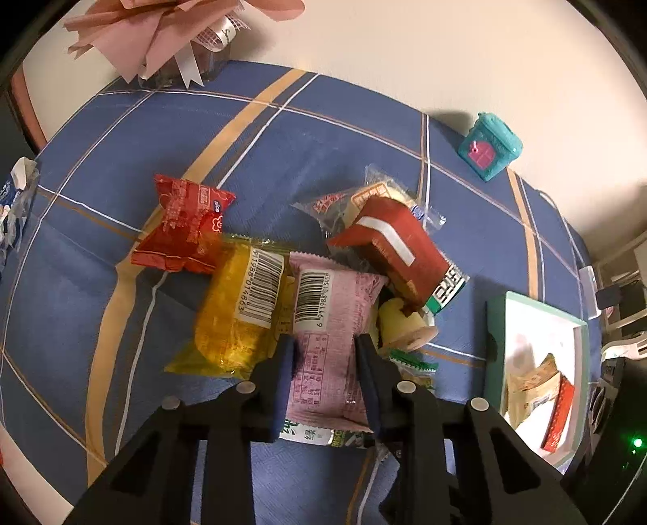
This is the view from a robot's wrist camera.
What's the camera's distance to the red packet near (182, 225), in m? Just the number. 0.148
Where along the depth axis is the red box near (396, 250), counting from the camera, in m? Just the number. 0.149
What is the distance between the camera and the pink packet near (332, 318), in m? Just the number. 0.131
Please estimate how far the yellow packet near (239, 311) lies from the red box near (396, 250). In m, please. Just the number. 0.100
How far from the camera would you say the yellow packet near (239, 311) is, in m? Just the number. 0.130
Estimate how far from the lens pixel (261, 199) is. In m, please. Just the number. 0.210
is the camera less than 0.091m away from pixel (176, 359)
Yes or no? No.
